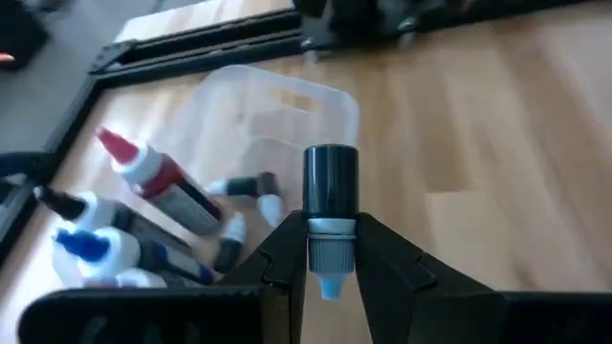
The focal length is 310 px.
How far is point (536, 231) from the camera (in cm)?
20.7
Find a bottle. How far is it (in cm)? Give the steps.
Pixel: (160, 182)
Endpoints: (146, 199), (173, 160)
Apparent span = sqrt((173 - 146)^2 + (199 - 160)^2) = 47 px
Physical span: about 3.1 cm
Depth = focal length * physical span / apparent span = 310 * 3.1 / 47 = 20.4 cm
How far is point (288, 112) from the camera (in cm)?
32.7
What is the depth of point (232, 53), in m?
0.385
